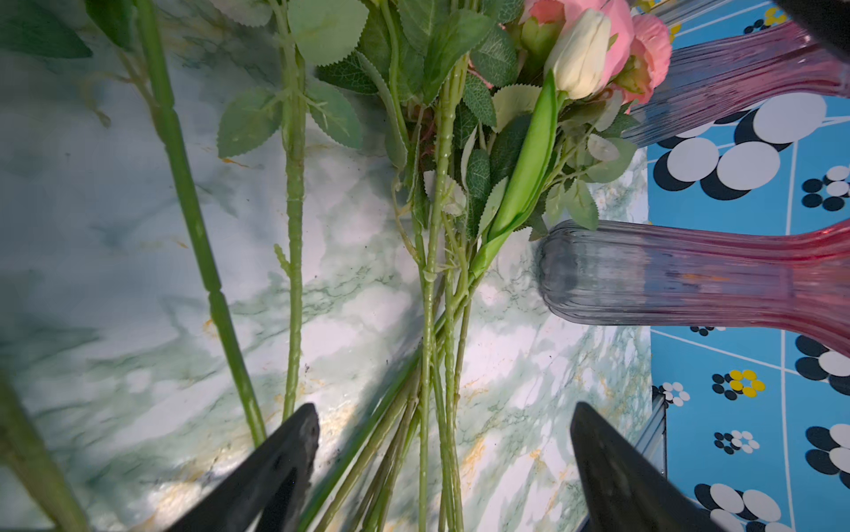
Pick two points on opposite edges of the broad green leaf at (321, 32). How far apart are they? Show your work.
Actual size ≈ 3.2 cm
Opposite edges: (291, 32), (361, 32)
Size in pixels = 361 − 291 = 70 px
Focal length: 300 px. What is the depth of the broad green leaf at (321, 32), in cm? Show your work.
Depth = focal length × actual size / size in pixels = 300 × 3.2 / 70 = 13.7 cm
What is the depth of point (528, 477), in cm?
30.3
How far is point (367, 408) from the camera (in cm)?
18.5
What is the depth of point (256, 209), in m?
0.145
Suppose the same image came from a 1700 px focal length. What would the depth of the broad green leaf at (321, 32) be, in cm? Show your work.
Depth = focal length × actual size / size in pixels = 1700 × 3.2 / 70 = 77.7 cm
